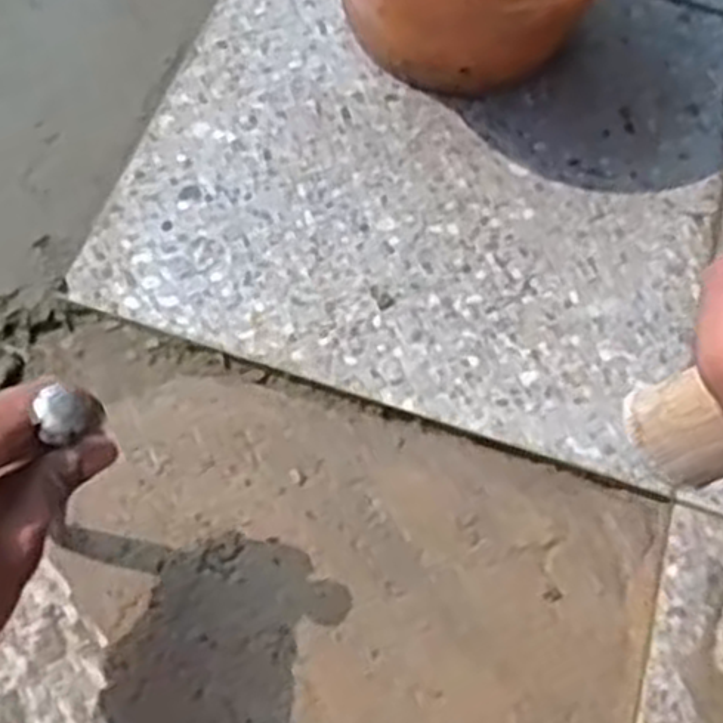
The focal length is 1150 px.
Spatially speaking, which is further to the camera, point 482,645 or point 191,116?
point 191,116

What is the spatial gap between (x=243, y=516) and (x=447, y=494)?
11.6 centimetres

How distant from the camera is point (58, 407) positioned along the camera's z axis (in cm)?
47.5

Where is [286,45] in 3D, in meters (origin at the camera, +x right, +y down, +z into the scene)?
(-0.053, -0.221, 0.793)

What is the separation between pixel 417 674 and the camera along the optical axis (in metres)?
0.61

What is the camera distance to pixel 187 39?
2.571 ft

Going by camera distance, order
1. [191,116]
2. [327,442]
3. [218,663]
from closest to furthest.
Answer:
[218,663] < [327,442] < [191,116]

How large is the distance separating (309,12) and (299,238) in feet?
0.63

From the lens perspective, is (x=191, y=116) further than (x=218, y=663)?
Yes

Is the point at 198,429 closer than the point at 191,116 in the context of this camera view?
Yes

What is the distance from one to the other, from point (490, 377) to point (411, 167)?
15.8cm

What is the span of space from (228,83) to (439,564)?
35.2cm

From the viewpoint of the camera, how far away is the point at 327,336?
2.280 feet

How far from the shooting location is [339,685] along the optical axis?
61.0 cm

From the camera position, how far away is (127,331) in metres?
0.69

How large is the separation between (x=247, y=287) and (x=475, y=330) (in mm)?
142

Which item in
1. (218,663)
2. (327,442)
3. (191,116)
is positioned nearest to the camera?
(218,663)

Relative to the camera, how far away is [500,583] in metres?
0.64

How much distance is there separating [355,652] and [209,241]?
0.26m

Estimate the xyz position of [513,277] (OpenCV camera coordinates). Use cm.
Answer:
(9.6, -5.4, 72.7)

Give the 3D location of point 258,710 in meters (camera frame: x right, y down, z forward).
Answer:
(-0.053, 0.177, 0.601)

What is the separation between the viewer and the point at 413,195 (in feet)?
2.45

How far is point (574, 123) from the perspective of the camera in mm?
791
